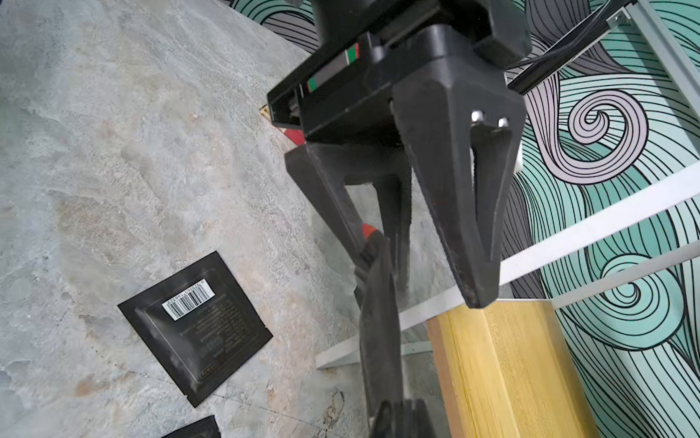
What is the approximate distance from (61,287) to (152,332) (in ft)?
0.200

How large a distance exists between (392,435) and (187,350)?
0.796 ft

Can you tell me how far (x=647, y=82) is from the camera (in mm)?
516

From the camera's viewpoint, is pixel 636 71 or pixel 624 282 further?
pixel 636 71

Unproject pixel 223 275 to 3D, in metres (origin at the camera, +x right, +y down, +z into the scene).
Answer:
(-0.109, 0.047, 0.316)

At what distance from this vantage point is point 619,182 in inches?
20.66

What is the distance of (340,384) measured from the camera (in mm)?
336

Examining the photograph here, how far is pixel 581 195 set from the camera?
570 mm

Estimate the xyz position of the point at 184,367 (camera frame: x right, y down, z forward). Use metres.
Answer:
(-0.121, 0.104, 0.270)

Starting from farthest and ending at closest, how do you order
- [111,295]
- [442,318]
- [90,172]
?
[90,172], [111,295], [442,318]

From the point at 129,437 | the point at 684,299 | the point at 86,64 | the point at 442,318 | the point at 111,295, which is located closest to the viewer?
the point at 442,318

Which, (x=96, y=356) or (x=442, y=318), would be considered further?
(x=96, y=356)

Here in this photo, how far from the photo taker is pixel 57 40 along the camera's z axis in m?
0.324

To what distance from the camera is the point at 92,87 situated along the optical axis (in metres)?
0.324

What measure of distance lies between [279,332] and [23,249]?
0.183 metres

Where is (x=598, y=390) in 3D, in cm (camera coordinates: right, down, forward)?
(41.0, 26.5, 49.8)

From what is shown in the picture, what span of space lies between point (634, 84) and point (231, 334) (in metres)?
0.712

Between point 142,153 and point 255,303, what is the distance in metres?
0.157

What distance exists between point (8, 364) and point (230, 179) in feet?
0.643

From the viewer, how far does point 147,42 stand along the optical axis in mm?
375

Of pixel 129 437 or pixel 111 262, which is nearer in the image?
pixel 129 437

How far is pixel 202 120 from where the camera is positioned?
14.71 inches

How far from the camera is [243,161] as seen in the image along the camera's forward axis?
38.1 centimetres
